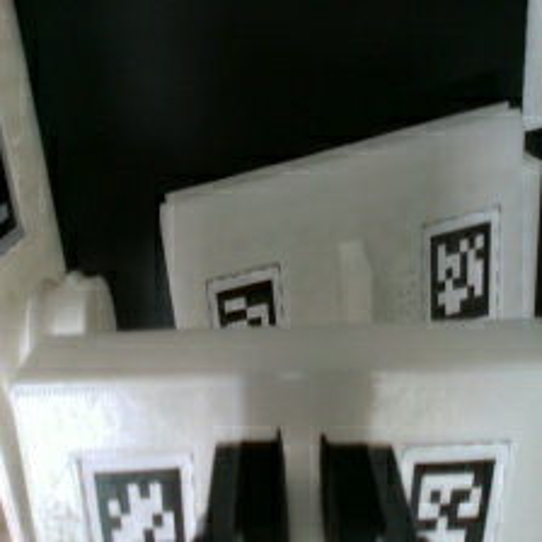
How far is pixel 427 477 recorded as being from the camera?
0.078 m

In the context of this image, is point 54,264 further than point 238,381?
Yes

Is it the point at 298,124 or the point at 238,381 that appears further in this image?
the point at 298,124

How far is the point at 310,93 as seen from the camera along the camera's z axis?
0.132 meters

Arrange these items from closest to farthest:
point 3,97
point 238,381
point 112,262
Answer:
1. point 238,381
2. point 3,97
3. point 112,262

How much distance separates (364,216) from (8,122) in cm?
11.7

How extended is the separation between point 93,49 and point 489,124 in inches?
5.24

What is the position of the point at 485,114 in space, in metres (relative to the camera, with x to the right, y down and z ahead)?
(0.070, -0.028, 0.128)

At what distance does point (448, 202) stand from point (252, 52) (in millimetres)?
72

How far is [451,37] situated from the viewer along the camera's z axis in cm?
12.8

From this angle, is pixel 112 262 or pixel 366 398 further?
pixel 112 262

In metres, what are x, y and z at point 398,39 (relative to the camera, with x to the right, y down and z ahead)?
(0.041, -0.043, 0.129)

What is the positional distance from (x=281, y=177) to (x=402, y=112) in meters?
0.044

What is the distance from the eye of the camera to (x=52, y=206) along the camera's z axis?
0.138 meters

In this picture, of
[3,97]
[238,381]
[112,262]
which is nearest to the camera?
[238,381]

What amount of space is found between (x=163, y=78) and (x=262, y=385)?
8.5cm

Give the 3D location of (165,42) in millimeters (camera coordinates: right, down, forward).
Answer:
(-37, -43, 130)

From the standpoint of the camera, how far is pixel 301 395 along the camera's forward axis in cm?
7.4

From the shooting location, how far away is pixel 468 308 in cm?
13.6

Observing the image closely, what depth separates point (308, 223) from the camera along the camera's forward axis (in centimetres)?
13.1

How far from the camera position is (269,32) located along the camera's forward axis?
0.129 m

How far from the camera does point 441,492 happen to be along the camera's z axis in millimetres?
78

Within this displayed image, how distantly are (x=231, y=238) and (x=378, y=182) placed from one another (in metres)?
0.051
